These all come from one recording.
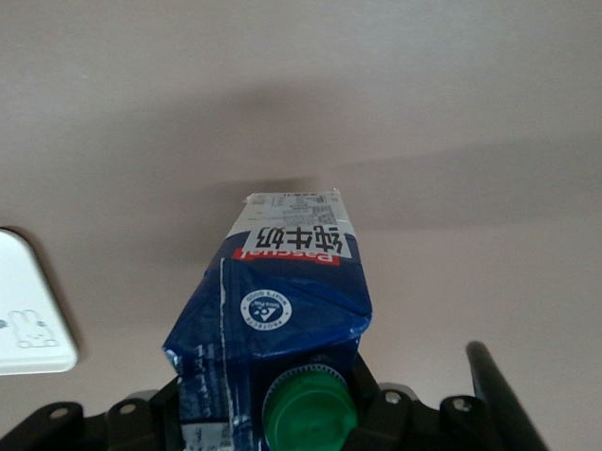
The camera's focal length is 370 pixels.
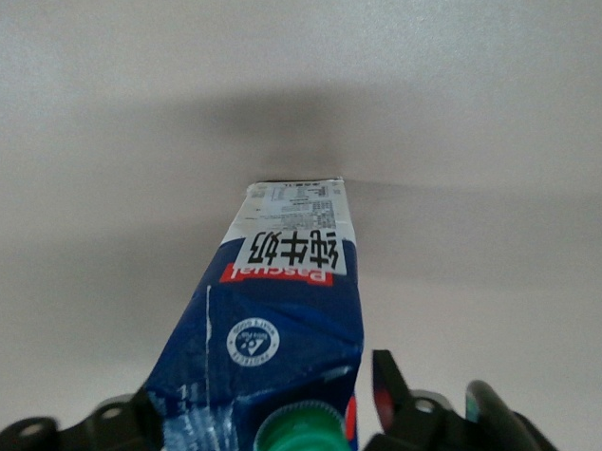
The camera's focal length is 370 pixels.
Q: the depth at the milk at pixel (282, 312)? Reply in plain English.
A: From the lens, the milk at pixel (282, 312) is about 12.5 centimeters away.
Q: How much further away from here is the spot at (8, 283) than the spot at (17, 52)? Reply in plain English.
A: Compared with the spot at (17, 52), the spot at (8, 283) is farther from the lens by 8.8 centimeters.
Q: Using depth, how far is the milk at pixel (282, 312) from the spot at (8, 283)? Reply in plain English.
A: The estimated distance from the spot at (8, 283) to the milk at pixel (282, 312) is 37.2 centimeters.
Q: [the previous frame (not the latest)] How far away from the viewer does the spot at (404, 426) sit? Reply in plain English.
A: The depth of the spot at (404, 426) is 10.1 centimeters.
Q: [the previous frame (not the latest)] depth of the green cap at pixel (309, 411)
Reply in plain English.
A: The z-distance from the camera to the green cap at pixel (309, 411) is 10.4 centimeters.
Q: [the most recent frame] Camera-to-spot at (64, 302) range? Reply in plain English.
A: The spot at (64, 302) lies at roughly 36.6 centimeters from the camera.
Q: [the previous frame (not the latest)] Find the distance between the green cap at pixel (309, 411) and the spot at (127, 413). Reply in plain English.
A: The 3D distance between the green cap at pixel (309, 411) and the spot at (127, 413) comes to 5.2 centimeters.
